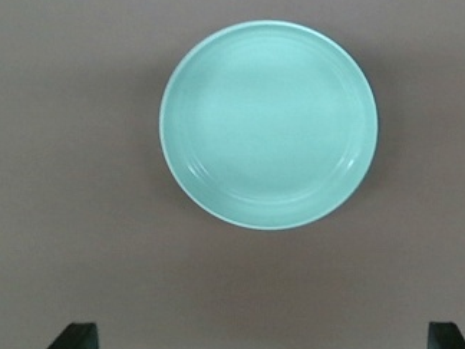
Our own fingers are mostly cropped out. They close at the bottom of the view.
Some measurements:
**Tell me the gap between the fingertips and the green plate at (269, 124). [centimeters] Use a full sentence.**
The distance separating the green plate at (269, 124) from the fingertips is 36.6 centimeters.

